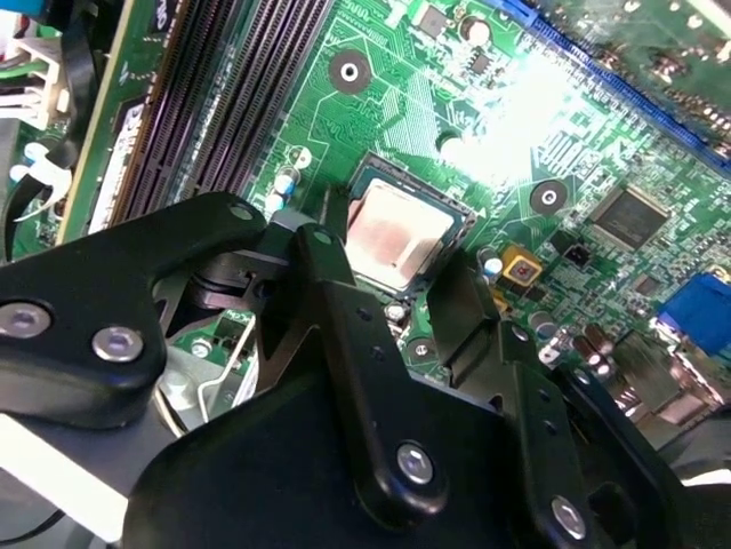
sensor-to-pixel (320,128) distance (mm): 137
depth order pixel (681,192) vs pixel (492,512) - farther: pixel (681,192)
pixel (639,149) observed depth (mm): 140
depth of pixel (147,101) (mm): 121
